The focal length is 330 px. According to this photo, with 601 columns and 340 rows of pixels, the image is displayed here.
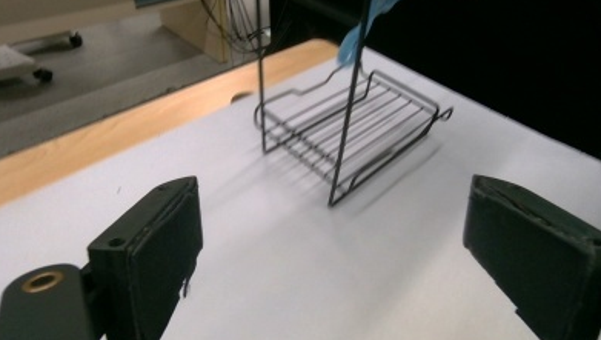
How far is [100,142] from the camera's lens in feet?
1.364

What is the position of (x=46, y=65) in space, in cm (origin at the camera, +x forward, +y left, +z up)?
(157.9, 121.6, 50.1)

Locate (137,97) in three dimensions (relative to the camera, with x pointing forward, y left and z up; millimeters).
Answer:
(1468, 722, 320)

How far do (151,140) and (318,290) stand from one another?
263 mm

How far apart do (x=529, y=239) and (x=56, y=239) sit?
35.4 centimetres

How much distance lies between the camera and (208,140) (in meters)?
0.404

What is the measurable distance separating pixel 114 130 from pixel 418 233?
39.3cm

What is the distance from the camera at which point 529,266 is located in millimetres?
73

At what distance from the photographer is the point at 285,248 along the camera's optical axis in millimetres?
310

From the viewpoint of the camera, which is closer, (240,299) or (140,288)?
(140,288)

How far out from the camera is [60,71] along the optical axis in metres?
1.557

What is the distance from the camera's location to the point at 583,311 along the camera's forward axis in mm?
63

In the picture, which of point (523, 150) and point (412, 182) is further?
point (523, 150)

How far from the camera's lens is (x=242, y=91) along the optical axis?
51.7 centimetres

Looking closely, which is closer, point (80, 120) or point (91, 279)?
point (91, 279)

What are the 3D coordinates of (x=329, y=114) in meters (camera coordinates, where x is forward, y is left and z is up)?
(0.460, -0.040, 0.076)

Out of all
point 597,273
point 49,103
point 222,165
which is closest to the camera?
point 597,273

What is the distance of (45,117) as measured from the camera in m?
1.331

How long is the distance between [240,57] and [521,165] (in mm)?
1597

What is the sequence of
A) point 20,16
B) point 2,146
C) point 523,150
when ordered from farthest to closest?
1. point 2,146
2. point 20,16
3. point 523,150

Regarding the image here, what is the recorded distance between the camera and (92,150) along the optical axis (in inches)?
15.95

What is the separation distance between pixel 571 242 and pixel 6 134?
1.679 m

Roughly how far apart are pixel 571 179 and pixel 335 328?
357 mm
